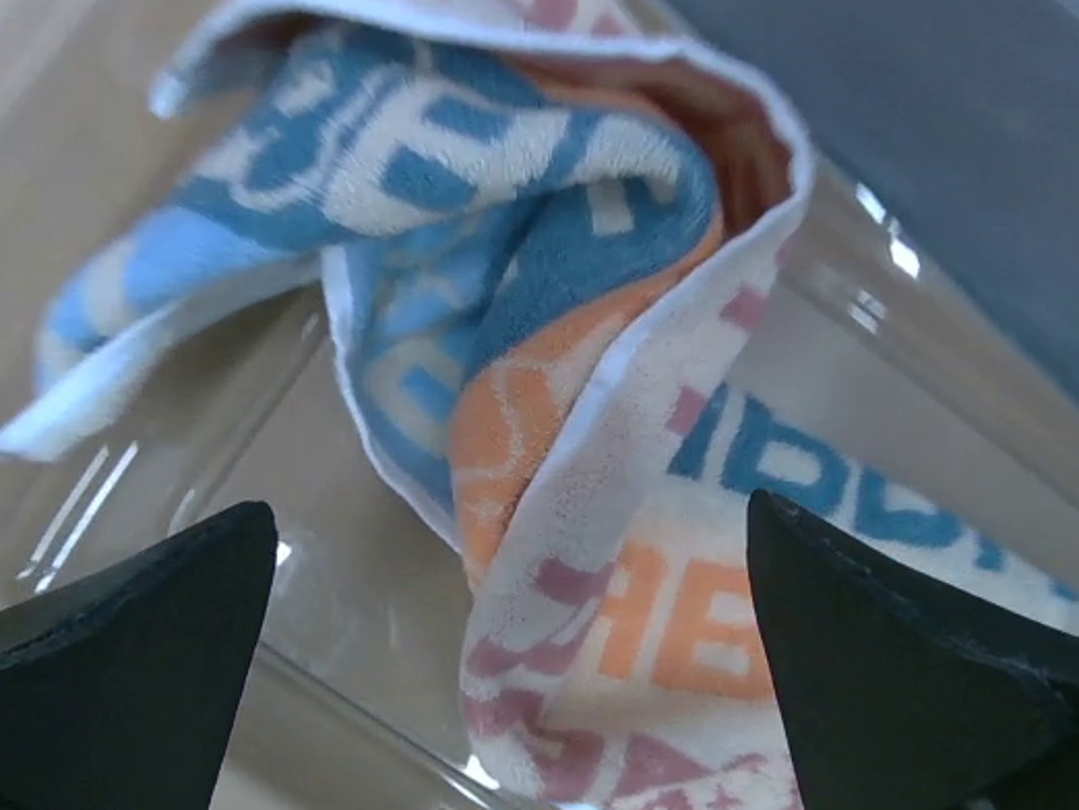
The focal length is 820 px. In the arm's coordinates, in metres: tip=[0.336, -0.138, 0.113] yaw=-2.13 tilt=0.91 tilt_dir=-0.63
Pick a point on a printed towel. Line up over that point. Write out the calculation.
Printed towel: at (555, 304)
Where the gripper would land: (499, 502)
Error right in the image ≈ 0.012 m
Error up in the image ≈ 0.044 m
Image right, in the arm's axes = (cos(yaw), sin(yaw)) = (cos(-2.13), sin(-2.13)) = (-0.531, -0.848)
Image up, in the arm's axes = (-sin(yaw), cos(yaw)) = (0.848, -0.531)
Move = error right × image right + error up × image up = 0.012 × (-0.531, -0.848) + 0.044 × (0.848, -0.531) = (0.031, -0.034) m
Goal = tip + move = (0.336, -0.138) + (0.031, -0.034) = (0.367, -0.172) m
Length of the move = √(0.031² + (-0.034)²) = 0.046 m
Lined up to begin with (within 0.02 m)? 0.046 ≥ 0.02, so no
